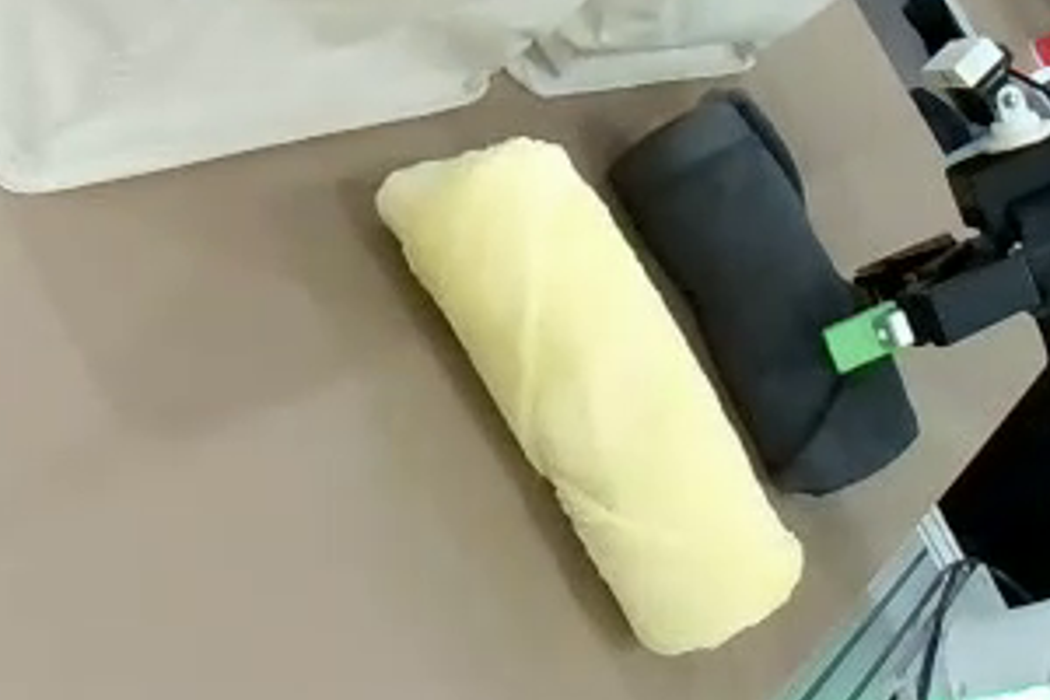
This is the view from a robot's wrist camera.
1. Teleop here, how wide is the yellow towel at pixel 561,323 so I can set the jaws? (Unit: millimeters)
78 mm
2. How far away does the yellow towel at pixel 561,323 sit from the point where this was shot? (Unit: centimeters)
48.2 cm
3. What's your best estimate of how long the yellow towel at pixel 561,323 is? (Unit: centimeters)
21.1 cm
